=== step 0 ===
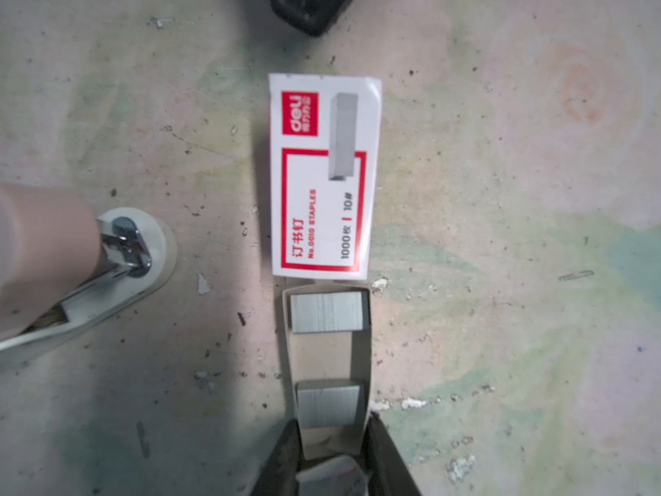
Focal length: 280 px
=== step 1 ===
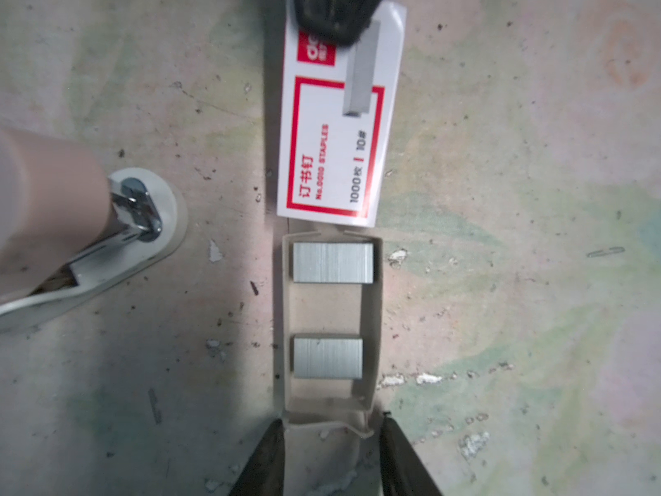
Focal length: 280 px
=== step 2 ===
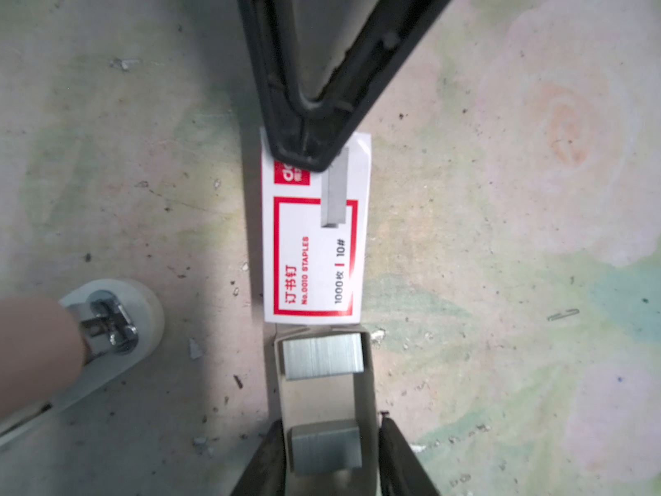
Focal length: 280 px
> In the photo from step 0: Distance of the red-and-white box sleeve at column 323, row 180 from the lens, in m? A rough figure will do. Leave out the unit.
0.08
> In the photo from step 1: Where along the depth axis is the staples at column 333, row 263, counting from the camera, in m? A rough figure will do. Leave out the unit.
0.09
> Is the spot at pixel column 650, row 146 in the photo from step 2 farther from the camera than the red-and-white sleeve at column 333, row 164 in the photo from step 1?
yep
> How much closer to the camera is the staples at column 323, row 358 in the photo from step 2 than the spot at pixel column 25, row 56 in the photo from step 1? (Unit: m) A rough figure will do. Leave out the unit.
0.02
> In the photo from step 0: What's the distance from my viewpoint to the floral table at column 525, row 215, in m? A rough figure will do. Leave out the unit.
0.10
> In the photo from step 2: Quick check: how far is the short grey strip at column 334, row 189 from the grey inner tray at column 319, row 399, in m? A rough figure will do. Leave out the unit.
0.06
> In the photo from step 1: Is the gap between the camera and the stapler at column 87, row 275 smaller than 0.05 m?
nope
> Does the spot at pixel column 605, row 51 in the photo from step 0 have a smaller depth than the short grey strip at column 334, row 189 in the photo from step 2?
nope
